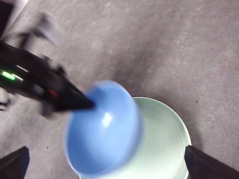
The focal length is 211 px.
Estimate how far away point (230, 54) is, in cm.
38.0
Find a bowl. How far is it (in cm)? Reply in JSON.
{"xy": [103, 127], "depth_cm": 34.1}
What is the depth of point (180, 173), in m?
0.322
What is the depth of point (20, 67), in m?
0.269
